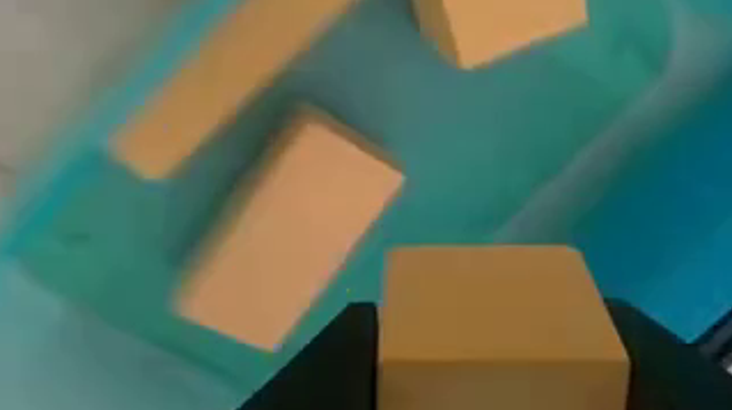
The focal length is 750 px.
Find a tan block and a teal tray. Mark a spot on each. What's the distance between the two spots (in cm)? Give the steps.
Tan block: pixel (320, 191), depth ≈ 18.6 cm
Teal tray: pixel (675, 136), depth ≈ 23.7 cm
Offset in the image plane ≈ 11.0 cm
Depth offset = 23.7 - 18.6 = 5.1 cm
Total distance = √(offset in the image plane² + depth offset²) = √(11.0² + 5.1²) = 12.1 cm
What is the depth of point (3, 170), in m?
0.19
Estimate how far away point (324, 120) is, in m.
0.19
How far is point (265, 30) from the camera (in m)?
0.15
